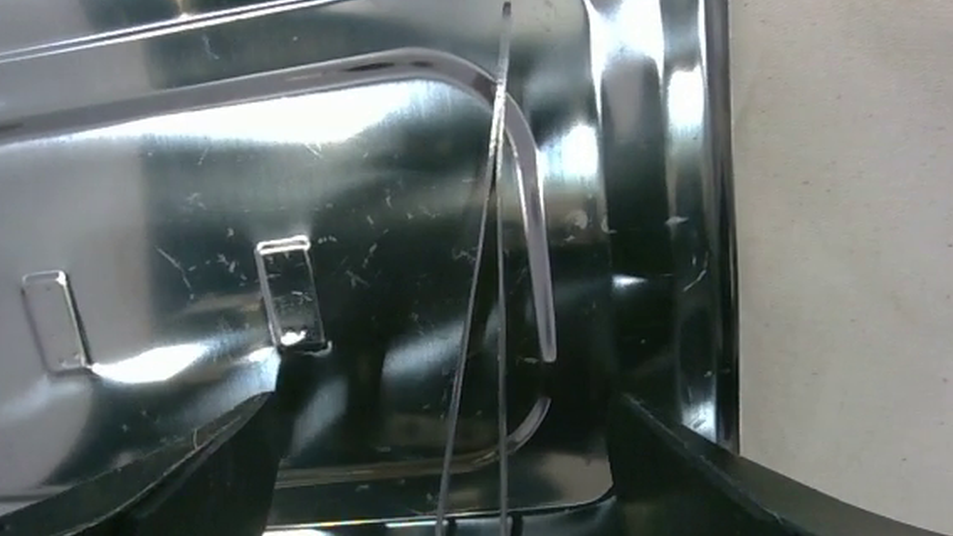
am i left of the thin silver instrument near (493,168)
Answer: yes
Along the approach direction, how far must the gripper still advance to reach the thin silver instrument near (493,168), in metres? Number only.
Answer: 0.029
